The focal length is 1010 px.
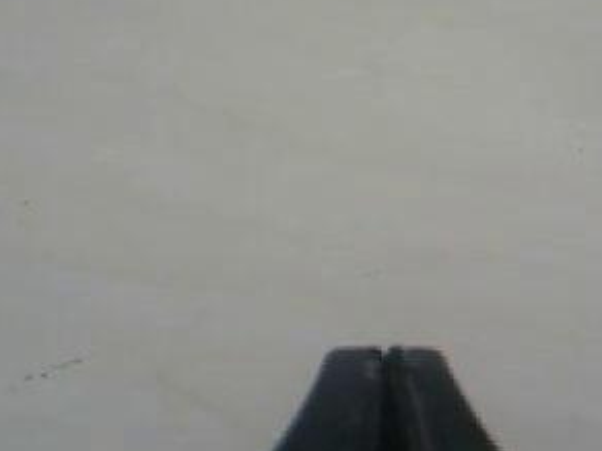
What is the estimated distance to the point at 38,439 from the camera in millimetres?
311

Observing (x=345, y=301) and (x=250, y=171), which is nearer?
(x=345, y=301)

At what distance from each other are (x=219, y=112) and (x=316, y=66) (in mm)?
63

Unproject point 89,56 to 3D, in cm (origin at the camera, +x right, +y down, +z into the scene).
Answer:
(-9.5, -7.6, 46.2)

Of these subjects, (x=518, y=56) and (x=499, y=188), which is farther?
(x=518, y=56)

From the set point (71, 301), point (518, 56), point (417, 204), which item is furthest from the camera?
point (518, 56)

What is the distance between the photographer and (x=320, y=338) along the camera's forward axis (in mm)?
352

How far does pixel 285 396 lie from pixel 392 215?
0.102 metres

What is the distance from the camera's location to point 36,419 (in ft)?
1.039

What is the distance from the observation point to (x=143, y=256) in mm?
372

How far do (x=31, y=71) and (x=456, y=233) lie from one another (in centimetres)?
19.7

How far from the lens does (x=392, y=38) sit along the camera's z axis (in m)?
0.508

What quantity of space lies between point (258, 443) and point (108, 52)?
22.1 centimetres

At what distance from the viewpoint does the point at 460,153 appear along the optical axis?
0.442 metres

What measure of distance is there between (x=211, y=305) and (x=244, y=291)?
0.044 ft

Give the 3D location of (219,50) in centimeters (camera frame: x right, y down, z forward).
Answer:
(-3.8, -8.3, 48.0)

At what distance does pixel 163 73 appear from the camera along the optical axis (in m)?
0.459

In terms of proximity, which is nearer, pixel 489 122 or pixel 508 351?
pixel 508 351

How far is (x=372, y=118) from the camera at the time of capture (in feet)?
1.488

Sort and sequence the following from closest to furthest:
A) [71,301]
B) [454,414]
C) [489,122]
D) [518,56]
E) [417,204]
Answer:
[454,414]
[71,301]
[417,204]
[489,122]
[518,56]

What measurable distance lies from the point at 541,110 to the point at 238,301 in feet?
0.643

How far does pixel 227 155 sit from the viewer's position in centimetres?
42.1

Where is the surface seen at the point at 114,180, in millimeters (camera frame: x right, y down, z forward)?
(-72, -18, 401)
